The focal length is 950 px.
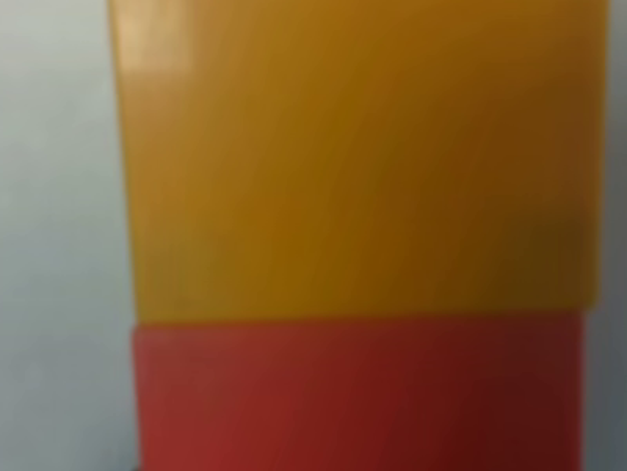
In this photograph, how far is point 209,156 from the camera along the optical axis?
0.084 metres

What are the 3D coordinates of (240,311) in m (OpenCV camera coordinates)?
(-0.007, 0.007, 0.087)

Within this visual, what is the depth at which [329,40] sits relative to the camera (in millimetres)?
84

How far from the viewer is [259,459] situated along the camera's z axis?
0.289 ft

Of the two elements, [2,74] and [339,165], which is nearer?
[339,165]

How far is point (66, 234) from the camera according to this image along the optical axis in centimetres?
11.4

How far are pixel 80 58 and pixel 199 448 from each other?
0.048 meters

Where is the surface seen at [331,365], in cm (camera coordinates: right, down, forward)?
(0.2, 1.2, 8.7)

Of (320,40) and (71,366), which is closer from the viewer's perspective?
(320,40)

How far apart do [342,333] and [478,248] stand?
15mm

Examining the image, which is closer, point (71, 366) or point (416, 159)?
point (416, 159)

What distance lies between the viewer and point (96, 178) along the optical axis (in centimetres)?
11.3

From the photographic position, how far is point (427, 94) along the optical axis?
85 mm

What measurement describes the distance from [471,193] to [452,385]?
0.058 ft

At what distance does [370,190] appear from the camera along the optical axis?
0.282 ft

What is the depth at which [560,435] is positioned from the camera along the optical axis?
0.089 m

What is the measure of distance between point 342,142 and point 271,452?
2.9 centimetres

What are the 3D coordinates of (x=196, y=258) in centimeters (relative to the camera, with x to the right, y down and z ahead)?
(-1.1, 0.2, 8.7)

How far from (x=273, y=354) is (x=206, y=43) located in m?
0.028

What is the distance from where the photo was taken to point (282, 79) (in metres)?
0.084

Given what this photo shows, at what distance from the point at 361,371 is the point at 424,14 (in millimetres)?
32
